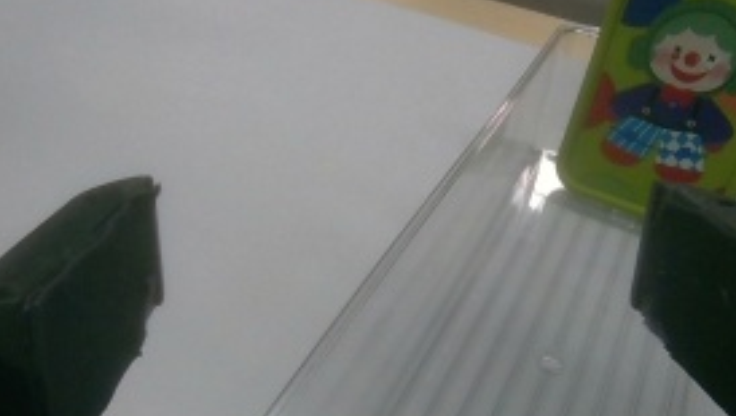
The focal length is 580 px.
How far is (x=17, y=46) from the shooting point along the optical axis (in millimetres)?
388

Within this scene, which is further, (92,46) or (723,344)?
(92,46)

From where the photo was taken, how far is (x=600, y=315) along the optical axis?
24.6cm

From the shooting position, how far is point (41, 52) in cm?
38.3

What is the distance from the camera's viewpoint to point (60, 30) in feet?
1.33

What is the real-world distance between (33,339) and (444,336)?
0.627ft

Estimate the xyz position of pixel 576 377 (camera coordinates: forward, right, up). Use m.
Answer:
(0.226, 0.078, -0.063)

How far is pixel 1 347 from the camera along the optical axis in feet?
0.20

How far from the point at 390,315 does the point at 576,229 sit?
101 mm

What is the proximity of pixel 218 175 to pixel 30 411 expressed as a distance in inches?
9.54

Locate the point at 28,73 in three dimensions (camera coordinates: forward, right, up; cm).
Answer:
(36.4, -22.2, 8.7)

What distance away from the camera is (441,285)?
255 millimetres

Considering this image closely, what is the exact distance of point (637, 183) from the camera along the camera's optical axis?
270 mm

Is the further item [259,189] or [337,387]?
[259,189]

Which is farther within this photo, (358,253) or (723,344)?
(358,253)

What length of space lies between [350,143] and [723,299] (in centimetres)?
25.3

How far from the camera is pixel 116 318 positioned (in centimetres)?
7.9

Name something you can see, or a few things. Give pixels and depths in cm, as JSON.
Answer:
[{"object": "phone case", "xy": [713, 17], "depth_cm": 23.5}, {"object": "tray", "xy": [471, 355], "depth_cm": 23.0}]
